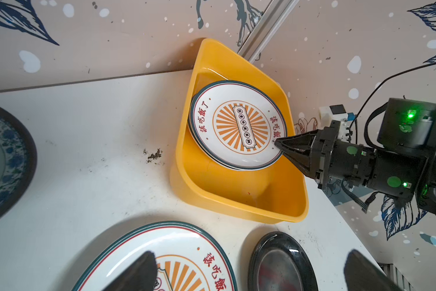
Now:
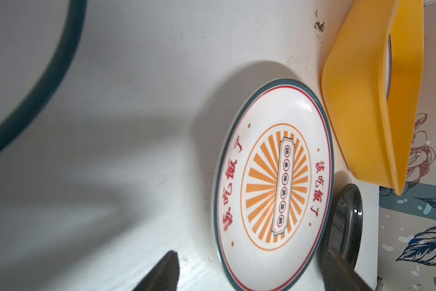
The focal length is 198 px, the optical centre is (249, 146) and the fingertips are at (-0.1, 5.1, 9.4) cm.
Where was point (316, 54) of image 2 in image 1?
[161, 176]
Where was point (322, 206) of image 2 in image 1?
out of view
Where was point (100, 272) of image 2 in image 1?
out of view
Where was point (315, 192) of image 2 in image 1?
[216, 284]
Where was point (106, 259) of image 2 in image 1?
out of view
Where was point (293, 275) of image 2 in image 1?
out of view
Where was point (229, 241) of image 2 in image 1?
out of view
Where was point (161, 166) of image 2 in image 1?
out of view
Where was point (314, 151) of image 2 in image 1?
[194, 253]
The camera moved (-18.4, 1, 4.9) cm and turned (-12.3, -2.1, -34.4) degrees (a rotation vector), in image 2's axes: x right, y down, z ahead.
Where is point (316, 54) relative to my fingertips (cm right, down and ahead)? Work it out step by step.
Match in image 1: (161, 176)
Lens distortion: small
Corrected for the turn = (161, 176) rotated by (12.3, 2.1, 34.4) degrees = (179, 83)
Shift in x = 179 - 316 = -137 px
Pixels from centre = 179 - 249 = -70 px
Depth = (focal length × move right - pixels from centre × move ahead) / shift = (198 × (-18.4) - (-70) × 4.9) / (-137) = (-3643.2 - (-343)) / (-137) = -3300.2 / (-137) = 24.1 cm
Right of the camera ≈ 8.1 cm
Down from the camera ≈ -10.5 cm
From the fingertips = (right, down, depth) - fingertips = (8.1, -10.5, 24.1) - (-0.1, 5.1, 9.4) = (8.2, -15.6, 14.7) cm
Between the fingers? no
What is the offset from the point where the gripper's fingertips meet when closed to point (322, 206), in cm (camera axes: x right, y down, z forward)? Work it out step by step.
Match in image 1: out of view, so can't triangulate
Depth by eye ≈ 24.1 cm
Right of the camera ≈ 8.9 cm
Down from the camera ≈ 6.8 cm
From the fingertips = (right, down, depth) - fingertips = (8.9, 6.8, 24.1) - (-0.1, 5.1, 9.4) = (9.0, 1.7, 14.7) cm
Between the fingers? no
